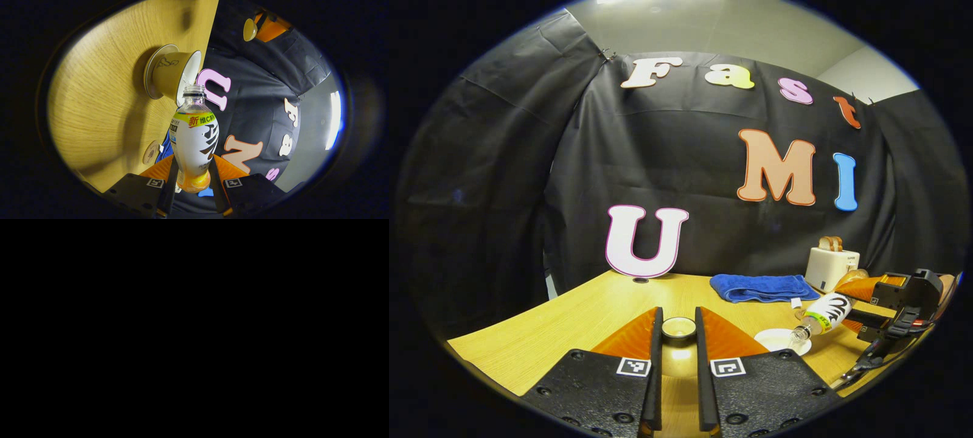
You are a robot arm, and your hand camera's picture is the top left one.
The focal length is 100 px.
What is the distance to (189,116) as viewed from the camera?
0.092m

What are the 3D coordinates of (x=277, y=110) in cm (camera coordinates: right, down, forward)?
(71.6, -1.1, 61.6)

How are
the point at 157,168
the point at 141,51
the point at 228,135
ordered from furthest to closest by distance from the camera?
the point at 228,135, the point at 157,168, the point at 141,51

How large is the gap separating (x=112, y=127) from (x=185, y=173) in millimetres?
105

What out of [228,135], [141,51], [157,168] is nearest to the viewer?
[141,51]

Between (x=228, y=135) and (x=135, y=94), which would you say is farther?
(x=228, y=135)

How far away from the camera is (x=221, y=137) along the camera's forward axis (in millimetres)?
618

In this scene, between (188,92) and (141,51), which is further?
(188,92)

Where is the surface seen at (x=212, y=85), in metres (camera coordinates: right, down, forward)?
(0.126, -0.218, 0.679)

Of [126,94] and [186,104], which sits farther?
[186,104]

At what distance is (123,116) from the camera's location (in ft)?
0.271

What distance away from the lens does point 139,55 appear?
0.066m

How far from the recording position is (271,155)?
0.548 meters

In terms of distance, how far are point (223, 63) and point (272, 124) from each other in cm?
71.3

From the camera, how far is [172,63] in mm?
74

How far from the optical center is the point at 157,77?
0.267 ft

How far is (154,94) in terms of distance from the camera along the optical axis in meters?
0.099

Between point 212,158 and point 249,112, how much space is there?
63.5 cm

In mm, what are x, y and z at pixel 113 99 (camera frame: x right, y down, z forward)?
(-69, -12, 59)

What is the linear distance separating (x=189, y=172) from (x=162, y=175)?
37 millimetres

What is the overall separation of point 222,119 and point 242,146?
271 mm

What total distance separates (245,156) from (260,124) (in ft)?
0.963

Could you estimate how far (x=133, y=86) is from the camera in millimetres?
82
